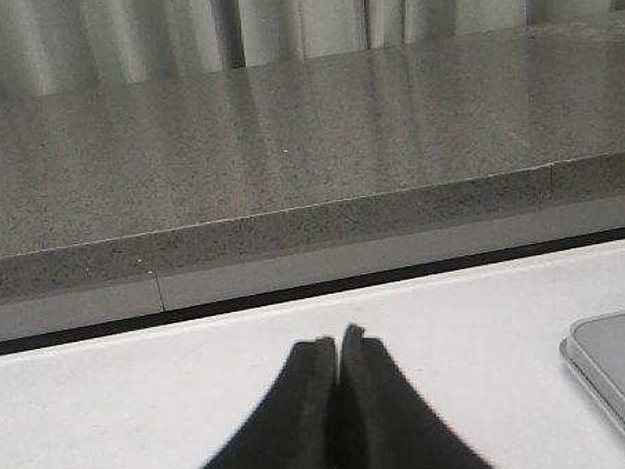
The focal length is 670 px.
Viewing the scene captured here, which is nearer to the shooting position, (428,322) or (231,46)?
(428,322)

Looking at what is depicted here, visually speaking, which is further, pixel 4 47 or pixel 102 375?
pixel 4 47

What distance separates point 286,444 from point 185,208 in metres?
0.561

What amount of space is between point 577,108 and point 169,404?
0.531 metres

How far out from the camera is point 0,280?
0.596 m

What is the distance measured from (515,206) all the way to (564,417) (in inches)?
8.86

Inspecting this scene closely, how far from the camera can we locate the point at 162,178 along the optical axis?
71.4cm

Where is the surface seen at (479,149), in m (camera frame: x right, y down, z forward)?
(0.167, -0.085, 0.669)

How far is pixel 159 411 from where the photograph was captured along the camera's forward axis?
52.6 centimetres

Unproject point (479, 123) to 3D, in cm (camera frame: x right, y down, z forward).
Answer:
(18.5, -12.3, 74.2)

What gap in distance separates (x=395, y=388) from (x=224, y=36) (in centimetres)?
111.0

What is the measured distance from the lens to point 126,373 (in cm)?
57.6

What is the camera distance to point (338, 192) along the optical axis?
62.0 centimetres

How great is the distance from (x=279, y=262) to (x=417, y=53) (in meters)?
0.612

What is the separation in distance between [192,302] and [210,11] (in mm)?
635

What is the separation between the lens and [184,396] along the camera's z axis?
53.9 centimetres

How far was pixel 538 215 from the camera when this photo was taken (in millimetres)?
648

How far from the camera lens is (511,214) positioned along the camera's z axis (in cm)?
64.1

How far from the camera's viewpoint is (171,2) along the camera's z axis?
1.119 metres

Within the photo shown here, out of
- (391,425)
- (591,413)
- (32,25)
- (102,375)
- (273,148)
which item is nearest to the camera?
(391,425)

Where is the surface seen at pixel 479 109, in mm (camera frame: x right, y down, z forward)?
(196, -147, 788)

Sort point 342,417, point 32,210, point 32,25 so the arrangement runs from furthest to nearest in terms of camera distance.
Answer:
point 32,25, point 32,210, point 342,417

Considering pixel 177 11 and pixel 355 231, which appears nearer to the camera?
pixel 355 231
